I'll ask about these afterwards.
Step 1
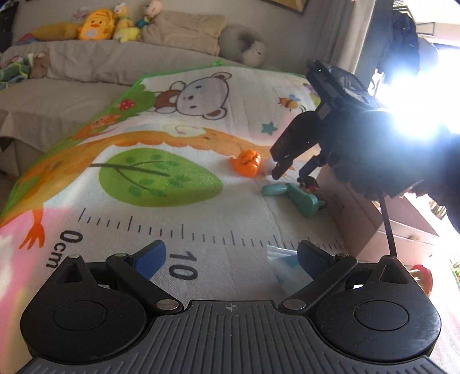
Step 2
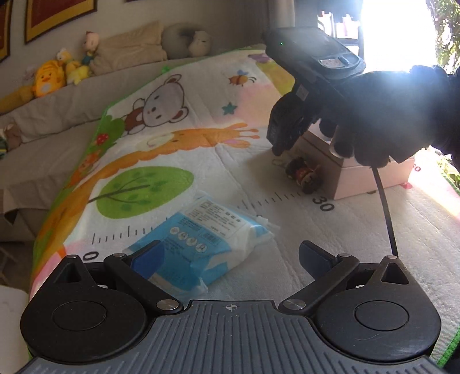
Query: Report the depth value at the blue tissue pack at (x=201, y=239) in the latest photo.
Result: around 6.8 inches
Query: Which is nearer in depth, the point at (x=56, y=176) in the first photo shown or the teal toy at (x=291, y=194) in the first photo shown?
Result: the point at (x=56, y=176) in the first photo shown
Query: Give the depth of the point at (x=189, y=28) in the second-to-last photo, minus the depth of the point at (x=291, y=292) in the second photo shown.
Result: 31.9 inches
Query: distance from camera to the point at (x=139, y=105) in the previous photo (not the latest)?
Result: around 24.7 inches
